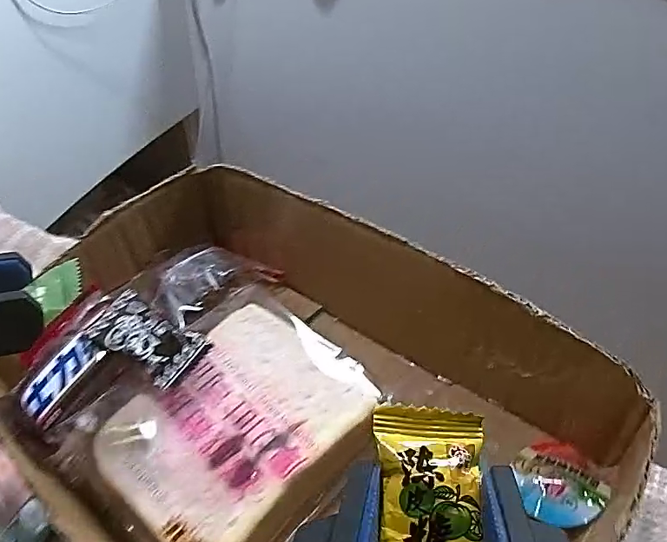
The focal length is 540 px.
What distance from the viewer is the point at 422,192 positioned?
69.2 centimetres

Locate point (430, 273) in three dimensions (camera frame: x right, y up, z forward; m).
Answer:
(0.041, -0.001, 0.224)

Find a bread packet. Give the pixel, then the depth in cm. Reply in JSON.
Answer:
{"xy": [241, 430], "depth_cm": 19.4}

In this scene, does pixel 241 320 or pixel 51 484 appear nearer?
pixel 51 484

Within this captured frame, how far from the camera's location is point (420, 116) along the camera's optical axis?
0.62 meters

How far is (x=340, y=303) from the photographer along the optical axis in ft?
0.88

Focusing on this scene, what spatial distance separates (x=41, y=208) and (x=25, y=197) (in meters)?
0.03

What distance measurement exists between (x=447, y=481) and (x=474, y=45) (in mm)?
534

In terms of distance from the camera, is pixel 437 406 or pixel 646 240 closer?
pixel 437 406

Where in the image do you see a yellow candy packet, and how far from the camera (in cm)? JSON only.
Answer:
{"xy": [430, 511], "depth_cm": 10.7}

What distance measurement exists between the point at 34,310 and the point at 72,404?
0.211 ft

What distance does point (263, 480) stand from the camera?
0.599 ft

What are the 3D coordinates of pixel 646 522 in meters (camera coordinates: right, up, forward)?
(0.134, -0.107, 0.184)

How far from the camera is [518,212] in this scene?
0.64m

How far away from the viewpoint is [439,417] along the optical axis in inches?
4.75

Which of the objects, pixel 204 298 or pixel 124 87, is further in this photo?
pixel 124 87

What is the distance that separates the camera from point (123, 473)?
0.18m

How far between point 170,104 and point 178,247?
0.52m

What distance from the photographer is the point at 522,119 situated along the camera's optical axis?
0.56 metres
